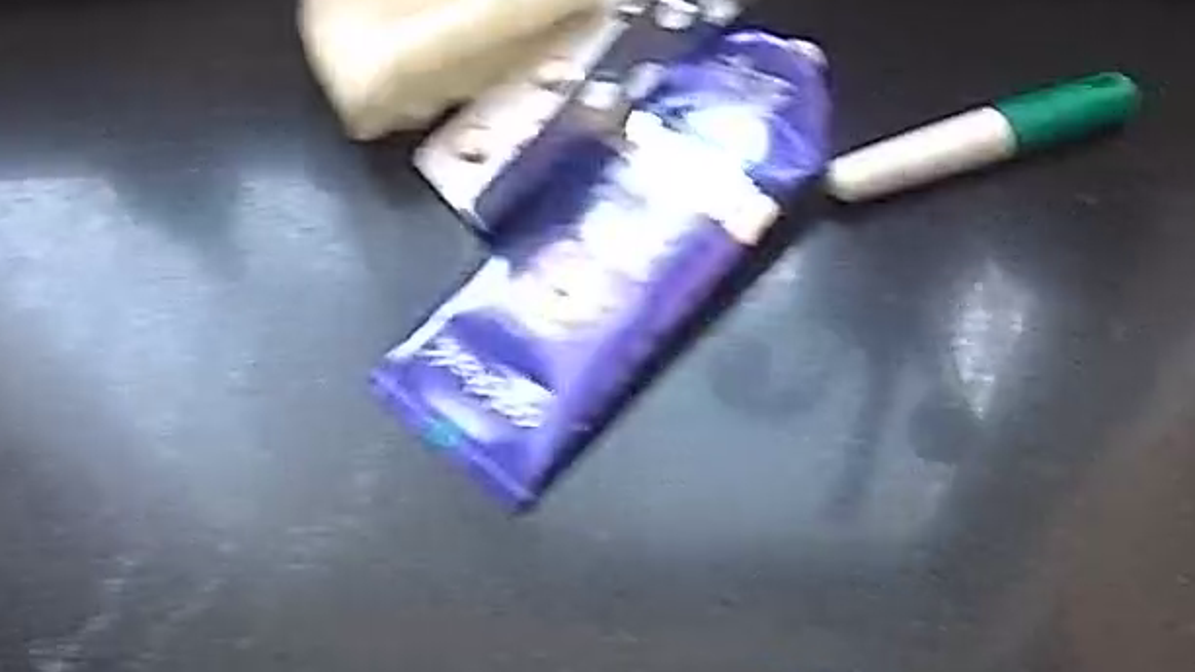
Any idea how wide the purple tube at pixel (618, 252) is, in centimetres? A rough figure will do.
around 5 centimetres
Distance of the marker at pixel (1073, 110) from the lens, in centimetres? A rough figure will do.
around 29 centimetres
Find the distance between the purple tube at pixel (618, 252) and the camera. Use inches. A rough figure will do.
around 11 inches
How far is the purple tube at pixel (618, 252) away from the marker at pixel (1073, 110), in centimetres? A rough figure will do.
around 14 centimetres
